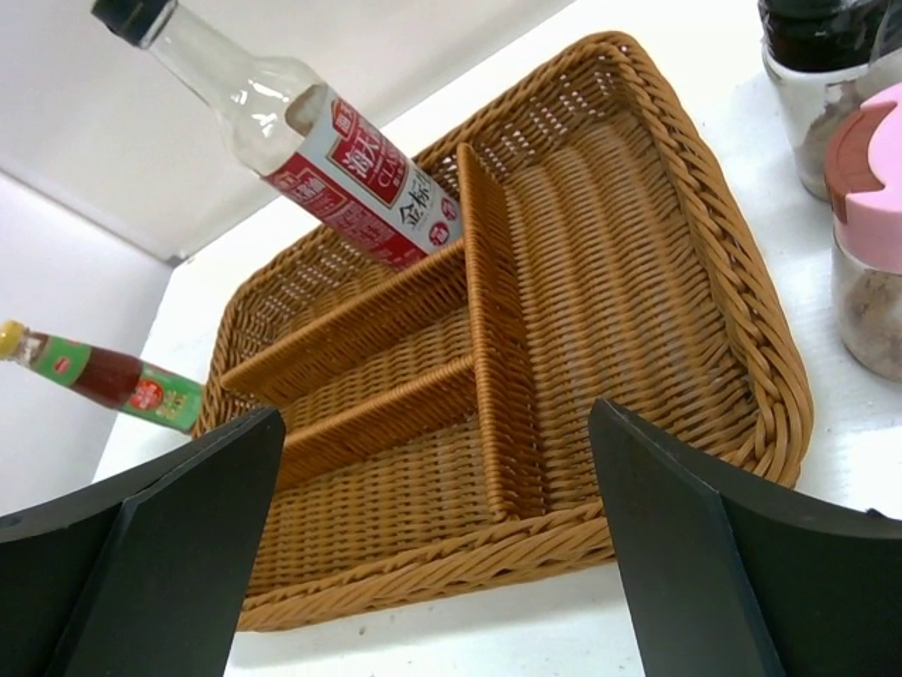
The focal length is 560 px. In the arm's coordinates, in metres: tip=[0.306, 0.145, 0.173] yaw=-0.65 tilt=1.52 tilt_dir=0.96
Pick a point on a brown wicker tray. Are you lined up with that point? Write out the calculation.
Brown wicker tray: at (564, 543)
Where the gripper would land if it went straight down: (649, 537)
Offset right in the picture ≈ -0.014 m
Offset up in the picture ≈ -0.011 m
Picture right, in the arm's axes = (cos(yaw), sin(yaw)) = (cos(-0.65), sin(-0.65)) = (0.796, -0.605)
Picture up, in the arm's axes = (-sin(yaw), cos(yaw)) = (0.605, 0.796)
Move = offset right × picture right + offset up × picture up = -0.014 × (0.796, -0.605) + (-0.011) × (0.605, 0.796) = (-0.018, 0.000) m
Goal = tip + move = (0.306, 0.145) + (-0.018, 0.000) = (0.288, 0.145) m
Distance to move = √((-0.018)² + 0.000²) = 0.018 m
Lined up (within 0.02 m)? 0.018 < 0.02, so yes
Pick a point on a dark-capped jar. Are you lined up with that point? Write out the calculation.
Dark-capped jar: at (818, 85)
Where the gripper would land if it went straight down: (649, 537)
Offset right in the picture ≈ 0.126 m
Offset up in the picture ≈ 0.126 m
Picture right, in the arm's axes = (cos(yaw), sin(yaw)) = (cos(-0.65), sin(-0.65)) = (0.796, -0.605)
Picture up, in the arm's axes = (-sin(yaw), cos(yaw)) = (0.605, 0.796)
Move = offset right × picture right + offset up × picture up = 0.126 × (0.796, -0.605) + 0.126 × (0.605, 0.796) = (0.177, 0.024) m
Goal = tip + move = (0.306, 0.145) + (0.177, 0.024) = (0.483, 0.169) m
Distance to move = √(0.177² + 0.024²) = 0.179 m
Lined up (within 0.02 m)? 0.179 ≥ 0.02, so no
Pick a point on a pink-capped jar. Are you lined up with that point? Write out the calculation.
Pink-capped jar: at (867, 240)
Where the gripper would land if it went straight down: (649, 537)
Offset right in the picture ≈ 0.111 m
Offset up in the picture ≈ 0.047 m
Picture right, in the arm's axes = (cos(yaw), sin(yaw)) = (cos(-0.65), sin(-0.65)) = (0.796, -0.605)
Picture up, in the arm's axes = (-sin(yaw), cos(yaw)) = (0.605, 0.796)
Move = offset right × picture right + offset up × picture up = 0.111 × (0.796, -0.605) + 0.047 × (0.605, 0.796) = (0.117, -0.030) m
Goal = tip + move = (0.306, 0.145) + (0.117, -0.030) = (0.423, 0.115) m
Distance to move = √(0.117² + (-0.030)²) = 0.121 m
Lined up (within 0.02 m)? 0.121 ≥ 0.02, so no
